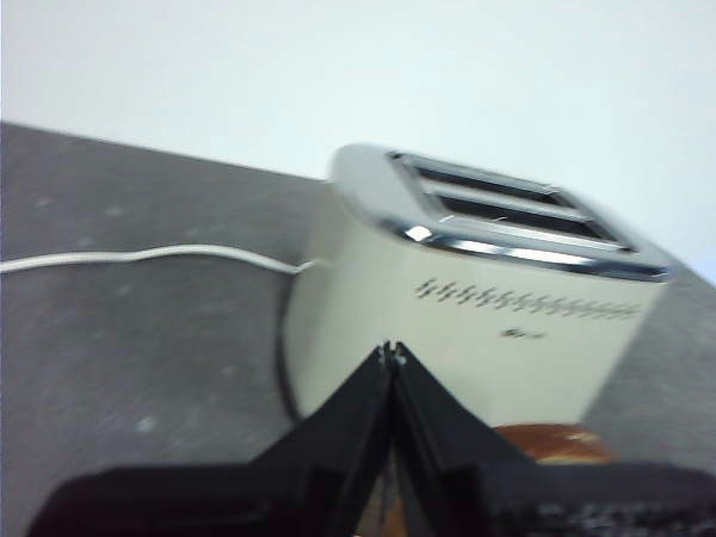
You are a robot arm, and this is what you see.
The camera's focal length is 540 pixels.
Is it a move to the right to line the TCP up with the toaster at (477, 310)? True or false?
True
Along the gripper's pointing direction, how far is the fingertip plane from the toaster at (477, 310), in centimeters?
17.9 centimeters
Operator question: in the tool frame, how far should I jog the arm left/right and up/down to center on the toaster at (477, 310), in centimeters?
Right: 5.3 centimeters, then down: 7.6 centimeters
